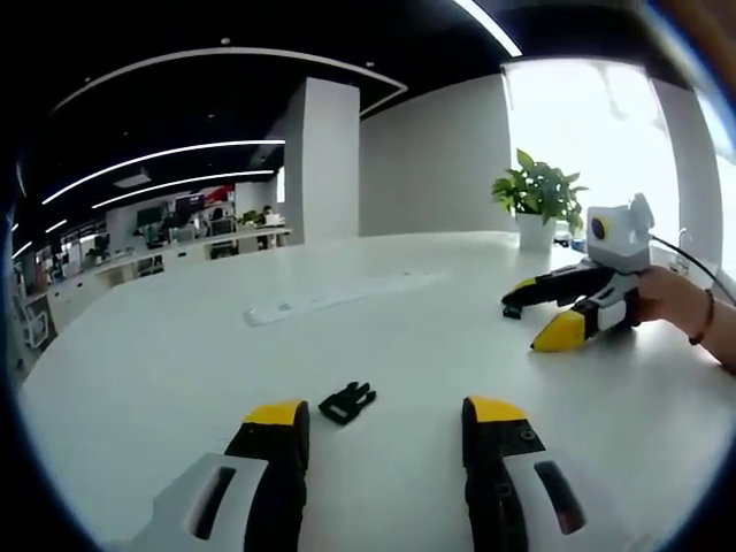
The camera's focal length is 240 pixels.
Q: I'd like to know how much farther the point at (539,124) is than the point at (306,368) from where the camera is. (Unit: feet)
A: 4.3 ft
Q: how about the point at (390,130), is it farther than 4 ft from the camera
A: yes
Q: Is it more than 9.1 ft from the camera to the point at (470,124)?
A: no
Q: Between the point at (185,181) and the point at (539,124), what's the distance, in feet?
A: 19.7 ft
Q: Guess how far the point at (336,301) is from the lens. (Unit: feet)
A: 0.9 ft
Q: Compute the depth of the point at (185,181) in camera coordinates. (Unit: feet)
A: 11.7 ft
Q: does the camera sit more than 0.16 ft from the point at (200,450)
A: yes
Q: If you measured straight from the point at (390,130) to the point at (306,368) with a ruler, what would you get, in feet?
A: 11.0 ft
